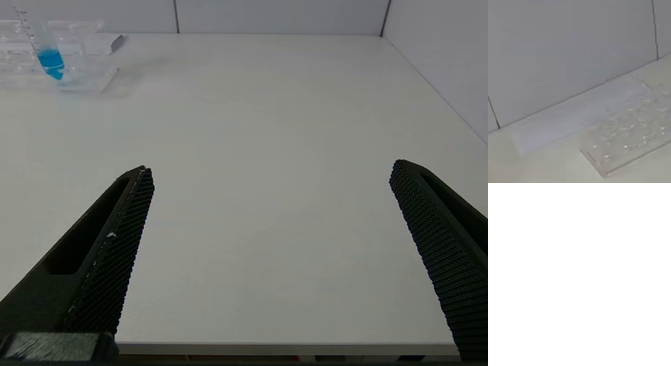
> Could you check if the point at [548, 148] is closer to the camera than 100 centimeters? Answer yes or no.
Yes
> Which one is deeper in the image, the point at [654, 135] or the point at [520, 122]?
The point at [520, 122]
> which of the point at [562, 10] and the point at [603, 174] does the camera see from farther away
The point at [562, 10]
> Can you measure the point at [562, 10] to the point at [657, 174]?
35.9 centimeters
> distance the point at [599, 153] and the point at [603, 174]
5.0 centimeters
> depth of the point at [599, 153]
68.1 centimeters
> what is distance of the point at [657, 174] to the camera
62.2 centimeters
> Work out how far the point at [548, 148] is from the point at [520, 122].
11.3 centimeters
